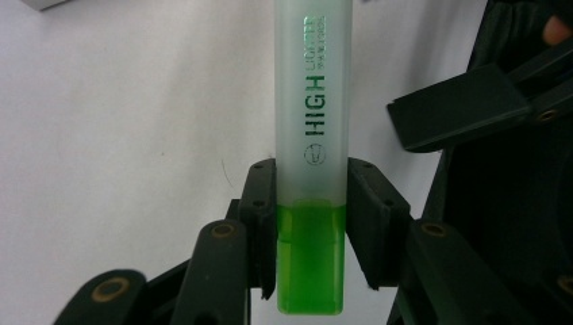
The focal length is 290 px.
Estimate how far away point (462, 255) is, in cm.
5.8
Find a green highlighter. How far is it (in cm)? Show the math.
Location: (311, 168)
Opposite edges: (276, 157), (346, 157)
Apparent size = 346 - 276 = 70 px
Physical size: about 2.0 cm
Depth = focal length * physical size / apparent size = 290 * 2.0 / 70 = 8.3 cm
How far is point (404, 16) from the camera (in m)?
0.163
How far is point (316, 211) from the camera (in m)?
0.082
